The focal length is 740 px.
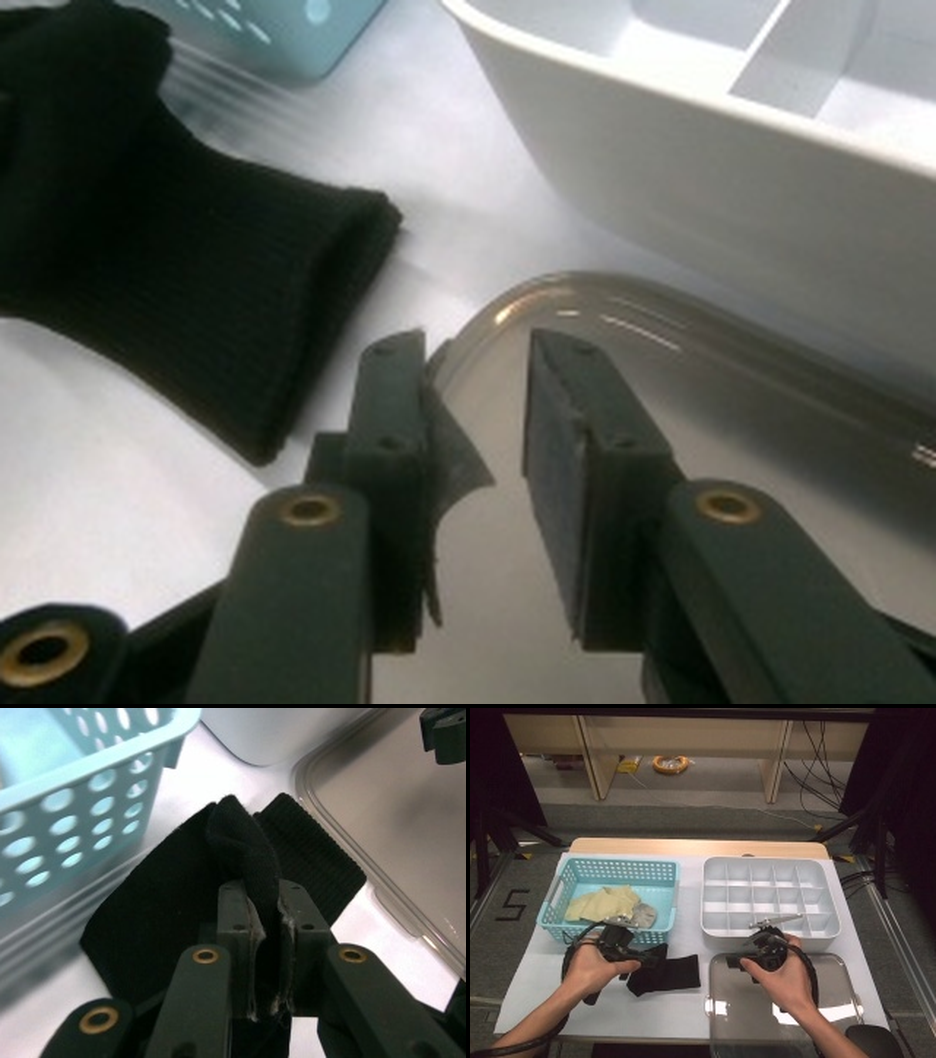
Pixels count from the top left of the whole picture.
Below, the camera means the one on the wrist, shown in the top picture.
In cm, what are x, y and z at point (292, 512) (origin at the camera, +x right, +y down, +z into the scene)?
(-1.6, 1.5, 6.8)

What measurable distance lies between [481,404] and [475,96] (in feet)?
0.306

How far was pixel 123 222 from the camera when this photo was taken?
0.223 meters

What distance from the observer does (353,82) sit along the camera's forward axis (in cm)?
22.8

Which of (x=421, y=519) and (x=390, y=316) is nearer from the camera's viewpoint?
(x=421, y=519)

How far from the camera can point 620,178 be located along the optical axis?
0.142 metres

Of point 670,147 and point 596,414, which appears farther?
point 670,147

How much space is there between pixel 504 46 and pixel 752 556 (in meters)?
0.086

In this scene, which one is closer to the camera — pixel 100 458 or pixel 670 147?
pixel 670 147

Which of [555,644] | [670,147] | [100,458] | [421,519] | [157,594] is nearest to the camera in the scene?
[421,519]

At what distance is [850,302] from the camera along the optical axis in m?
0.134

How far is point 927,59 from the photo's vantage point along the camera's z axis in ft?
0.555

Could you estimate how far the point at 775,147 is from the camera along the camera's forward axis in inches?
3.93

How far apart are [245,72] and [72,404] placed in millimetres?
125

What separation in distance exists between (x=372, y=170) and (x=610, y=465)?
0.160 m

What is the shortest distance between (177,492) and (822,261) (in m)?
0.166

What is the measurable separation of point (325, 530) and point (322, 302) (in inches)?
5.30

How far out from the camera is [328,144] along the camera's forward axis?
0.731 feet

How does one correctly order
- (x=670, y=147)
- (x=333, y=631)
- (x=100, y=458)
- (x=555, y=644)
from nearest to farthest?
(x=333, y=631)
(x=670, y=147)
(x=555, y=644)
(x=100, y=458)

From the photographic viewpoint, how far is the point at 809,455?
150 millimetres

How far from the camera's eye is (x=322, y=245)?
195 millimetres

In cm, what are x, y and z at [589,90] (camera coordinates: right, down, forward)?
(1.8, -4.0, 11.3)

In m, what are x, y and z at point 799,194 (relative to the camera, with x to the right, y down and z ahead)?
(0.047, -0.022, 0.108)
